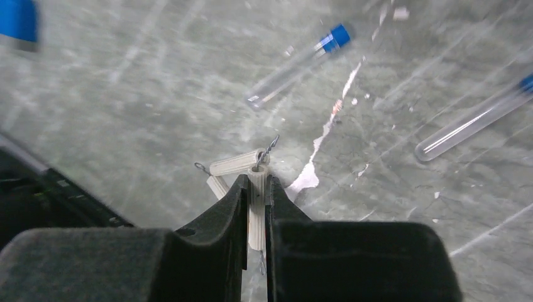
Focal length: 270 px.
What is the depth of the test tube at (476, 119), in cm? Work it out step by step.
Real size ≈ 1.4 cm
Endpoints: (470, 109), (482, 128)
Apparent size = √((482 - 470)² + (128 - 109)²) = 22 px
Depth = focal length × real size / apparent size = 270 × 1.4 / 22 = 17.2 cm
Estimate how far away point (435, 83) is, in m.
0.17
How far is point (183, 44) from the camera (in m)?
0.22
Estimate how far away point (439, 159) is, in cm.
17.5
